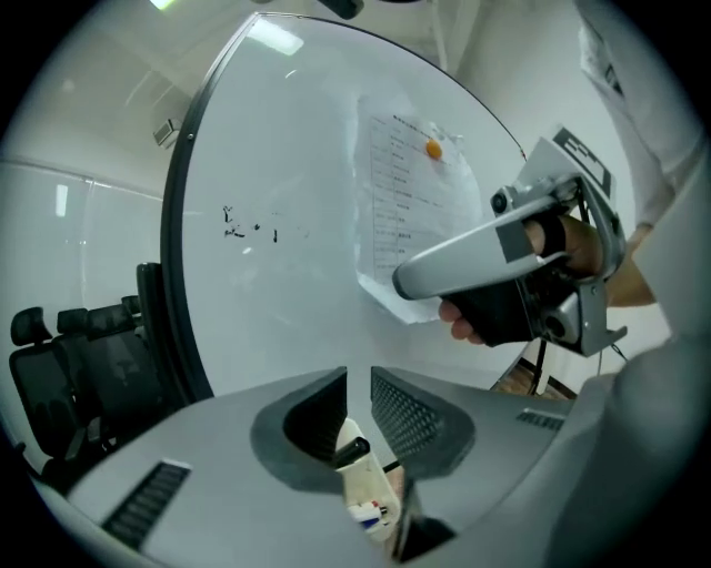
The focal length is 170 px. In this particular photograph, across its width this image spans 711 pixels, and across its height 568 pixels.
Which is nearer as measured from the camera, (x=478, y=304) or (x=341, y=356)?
(x=478, y=304)

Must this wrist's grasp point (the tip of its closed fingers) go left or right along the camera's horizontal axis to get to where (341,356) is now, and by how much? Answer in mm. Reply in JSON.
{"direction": "left", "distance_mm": 21}

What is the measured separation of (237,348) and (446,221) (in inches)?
10.18

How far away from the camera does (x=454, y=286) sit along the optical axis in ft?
0.265

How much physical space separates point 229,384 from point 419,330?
19.1 centimetres

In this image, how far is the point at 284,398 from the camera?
63 mm

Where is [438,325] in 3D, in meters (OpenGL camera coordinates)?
(0.100, -0.051, -0.190)

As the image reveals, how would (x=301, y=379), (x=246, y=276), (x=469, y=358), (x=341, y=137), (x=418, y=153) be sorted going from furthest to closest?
(x=469, y=358) > (x=418, y=153) > (x=341, y=137) > (x=246, y=276) > (x=301, y=379)

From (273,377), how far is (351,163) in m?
0.205

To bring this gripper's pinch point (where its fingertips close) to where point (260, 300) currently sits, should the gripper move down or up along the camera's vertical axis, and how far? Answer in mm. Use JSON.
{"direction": "up", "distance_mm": 41}

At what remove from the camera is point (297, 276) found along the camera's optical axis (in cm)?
12.7

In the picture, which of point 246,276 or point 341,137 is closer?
point 246,276

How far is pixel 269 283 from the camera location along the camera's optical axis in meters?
0.119

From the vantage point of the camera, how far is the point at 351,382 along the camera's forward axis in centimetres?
14.8

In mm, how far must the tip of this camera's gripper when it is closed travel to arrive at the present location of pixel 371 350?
46

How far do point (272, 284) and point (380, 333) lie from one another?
10.6 cm

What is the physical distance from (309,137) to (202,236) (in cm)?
12.8

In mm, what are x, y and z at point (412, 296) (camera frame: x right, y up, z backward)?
(33, -7, -95)

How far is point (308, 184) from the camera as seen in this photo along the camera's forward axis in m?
0.127

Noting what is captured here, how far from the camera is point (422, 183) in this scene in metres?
0.177

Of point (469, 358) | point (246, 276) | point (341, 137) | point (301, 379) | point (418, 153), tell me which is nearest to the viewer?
point (301, 379)

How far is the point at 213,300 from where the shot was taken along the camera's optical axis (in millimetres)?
103

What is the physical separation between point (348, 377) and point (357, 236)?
0.131 meters

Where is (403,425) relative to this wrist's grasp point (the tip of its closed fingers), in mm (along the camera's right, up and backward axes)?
(17, -20, 40)

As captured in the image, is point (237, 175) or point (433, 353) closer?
point (237, 175)

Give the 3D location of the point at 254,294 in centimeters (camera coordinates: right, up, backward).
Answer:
(-7.6, -0.8, -11.5)

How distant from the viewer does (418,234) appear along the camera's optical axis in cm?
17.4
